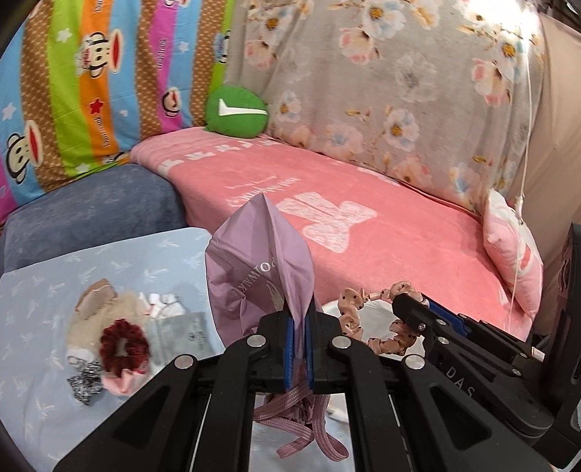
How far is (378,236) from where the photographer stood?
0.56 meters

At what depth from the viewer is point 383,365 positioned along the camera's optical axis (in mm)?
70

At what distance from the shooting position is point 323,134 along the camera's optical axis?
3.434 ft

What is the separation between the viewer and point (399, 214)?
68.3 centimetres

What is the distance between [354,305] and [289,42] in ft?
3.94

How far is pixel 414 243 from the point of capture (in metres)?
0.56

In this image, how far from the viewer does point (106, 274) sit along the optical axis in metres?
0.36

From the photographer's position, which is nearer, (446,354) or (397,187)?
(446,354)

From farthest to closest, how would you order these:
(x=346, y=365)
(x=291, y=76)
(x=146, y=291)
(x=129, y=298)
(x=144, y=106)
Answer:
(x=291, y=76) → (x=144, y=106) → (x=146, y=291) → (x=129, y=298) → (x=346, y=365)

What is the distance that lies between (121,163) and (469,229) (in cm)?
146.6

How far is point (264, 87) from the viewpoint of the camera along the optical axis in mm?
1100

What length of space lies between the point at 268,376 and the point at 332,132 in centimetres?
109.5

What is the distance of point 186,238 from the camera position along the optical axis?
505 mm

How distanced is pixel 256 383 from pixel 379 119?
101.8cm

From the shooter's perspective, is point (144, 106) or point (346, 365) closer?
point (346, 365)

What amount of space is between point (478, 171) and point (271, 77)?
108.8 centimetres

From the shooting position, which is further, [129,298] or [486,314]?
[486,314]

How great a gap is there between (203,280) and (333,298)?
0.857 feet

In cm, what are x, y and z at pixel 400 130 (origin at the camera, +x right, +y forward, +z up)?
(44.3, 81.4, 43.1)

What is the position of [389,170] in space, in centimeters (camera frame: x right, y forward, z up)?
(43.3, 94.7, 28.9)

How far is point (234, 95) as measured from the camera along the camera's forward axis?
1.08 m

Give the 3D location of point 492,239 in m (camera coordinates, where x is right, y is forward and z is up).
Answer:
(0.548, 0.466, -0.009)

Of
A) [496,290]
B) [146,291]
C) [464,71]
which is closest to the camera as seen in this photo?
[146,291]
